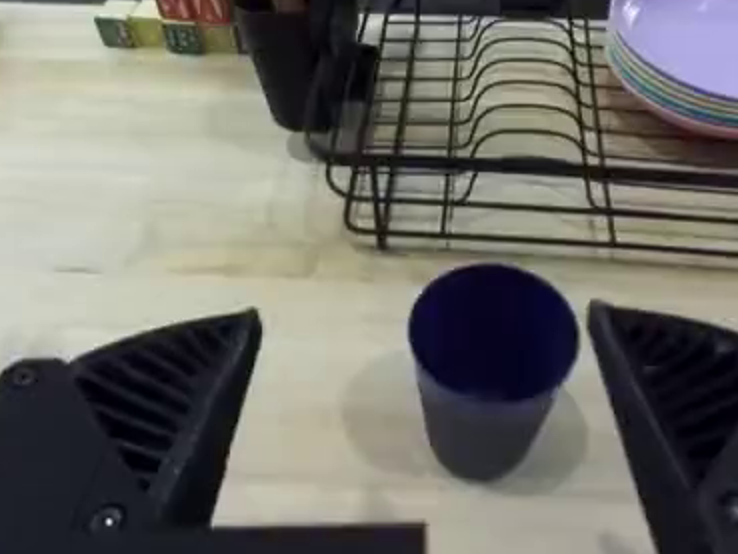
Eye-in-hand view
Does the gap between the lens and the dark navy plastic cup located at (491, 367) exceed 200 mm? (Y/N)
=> Y.
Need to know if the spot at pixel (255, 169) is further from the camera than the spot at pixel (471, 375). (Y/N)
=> Y.
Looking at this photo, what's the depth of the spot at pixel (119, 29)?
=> Maybe 635 mm.
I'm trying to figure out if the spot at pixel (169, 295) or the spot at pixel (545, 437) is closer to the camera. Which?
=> Pretty sure it's the spot at pixel (545, 437).
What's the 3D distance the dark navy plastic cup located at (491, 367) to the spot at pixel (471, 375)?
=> I get 14 mm.
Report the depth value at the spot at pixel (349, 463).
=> Roughly 398 mm from the viewpoint.
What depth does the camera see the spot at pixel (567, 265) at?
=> Looks like 474 mm.
